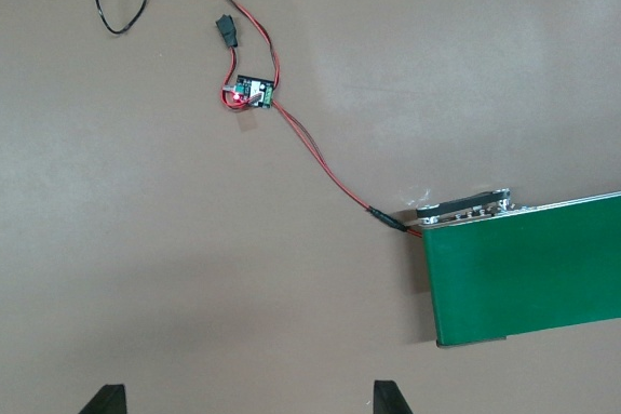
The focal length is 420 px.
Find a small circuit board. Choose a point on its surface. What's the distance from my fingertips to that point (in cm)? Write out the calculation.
Where the fingertips would meet: pixel (252, 392), depth ≈ 16.4 cm
Small circuit board: pixel (255, 89), depth ≈ 54.0 cm
Forward = object depth - fingertip depth = 54.0 - 16.4 = 37.6 cm
Right of the fingertips ≈ -2.0 cm
Down from the fingertips ≈ -24.9 cm
Distance = √(forward² + right² + down²) = √(37.6² + (-2.0)² + (-24.9)²) = 45.1 cm
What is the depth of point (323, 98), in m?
0.548
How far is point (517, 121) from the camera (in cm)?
53.8
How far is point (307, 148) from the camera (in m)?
0.559
